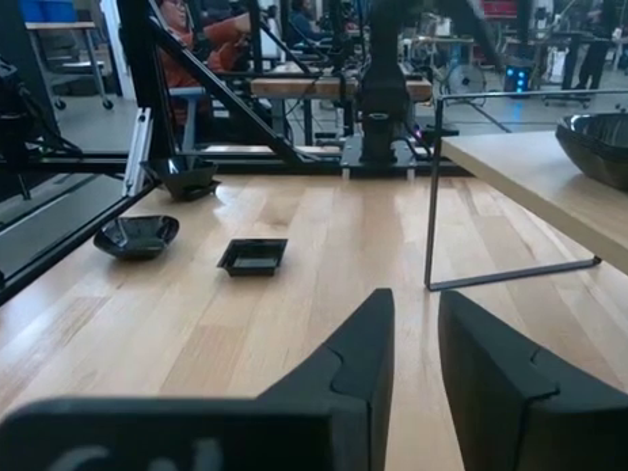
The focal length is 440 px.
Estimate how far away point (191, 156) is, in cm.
77.5
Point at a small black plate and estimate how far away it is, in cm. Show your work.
Position in the image: (254, 255)
Endpoints: (221, 257), (281, 257)
Span in pixels = 281 - 221 = 60 px
Actual span ≈ 6.7 cm
Depth = focal length × actual span / span in pixels = 440 × 6.7 / 60 = 49.1 cm
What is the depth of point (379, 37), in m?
0.654
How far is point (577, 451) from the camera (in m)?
0.049
